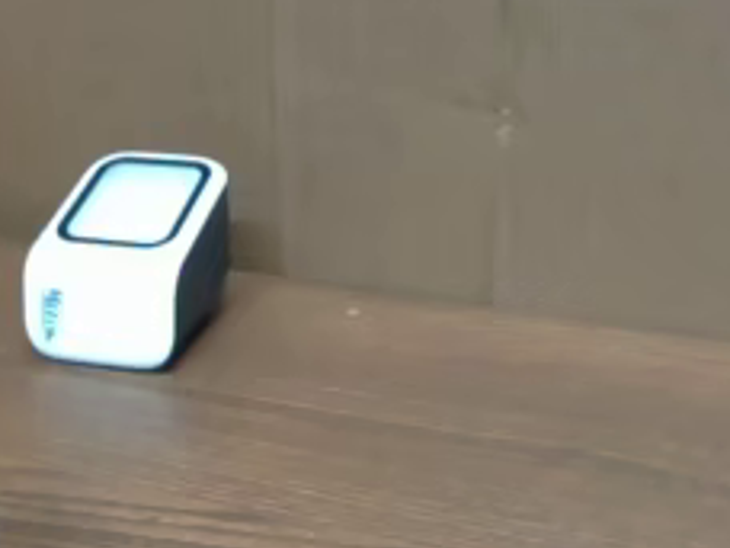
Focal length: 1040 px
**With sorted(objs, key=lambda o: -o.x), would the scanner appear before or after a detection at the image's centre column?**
after

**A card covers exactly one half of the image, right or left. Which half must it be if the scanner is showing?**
right

